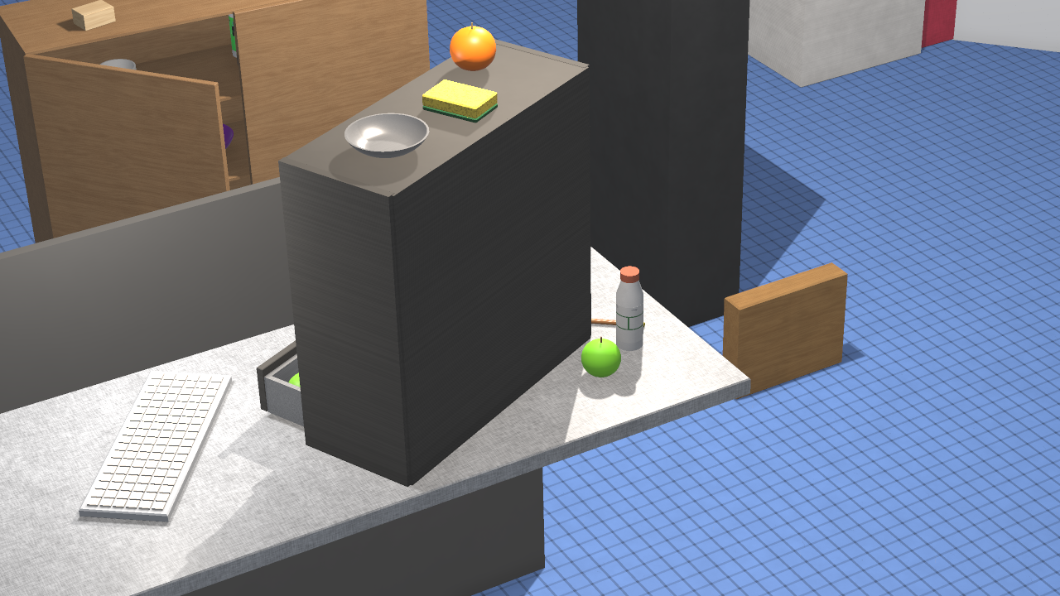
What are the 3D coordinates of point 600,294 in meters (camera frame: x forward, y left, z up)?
(3.405, -0.117, 0.006)

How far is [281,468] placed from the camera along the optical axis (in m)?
3.008

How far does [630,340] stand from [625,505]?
113.7 centimetres

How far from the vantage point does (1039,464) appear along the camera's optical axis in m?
4.410

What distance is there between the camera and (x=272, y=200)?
3.425m

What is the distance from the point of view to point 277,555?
286.6cm

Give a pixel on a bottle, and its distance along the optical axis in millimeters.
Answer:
[629, 310], 3217 millimeters

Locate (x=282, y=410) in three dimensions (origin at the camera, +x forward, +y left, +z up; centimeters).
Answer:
(308.9, 37.1, -17.0)

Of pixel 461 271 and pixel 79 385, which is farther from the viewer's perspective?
pixel 79 385

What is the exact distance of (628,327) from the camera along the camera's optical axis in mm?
3233

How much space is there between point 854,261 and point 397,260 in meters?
2.584

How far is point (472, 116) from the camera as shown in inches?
113.77

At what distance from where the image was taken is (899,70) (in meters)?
6.087

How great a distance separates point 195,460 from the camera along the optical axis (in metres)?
3.021

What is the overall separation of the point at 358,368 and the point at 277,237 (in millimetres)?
620

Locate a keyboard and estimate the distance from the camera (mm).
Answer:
(156, 447), 3032 mm

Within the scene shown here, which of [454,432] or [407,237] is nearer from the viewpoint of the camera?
[407,237]

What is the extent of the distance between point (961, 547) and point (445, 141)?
181.1cm

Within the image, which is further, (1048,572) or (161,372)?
(1048,572)
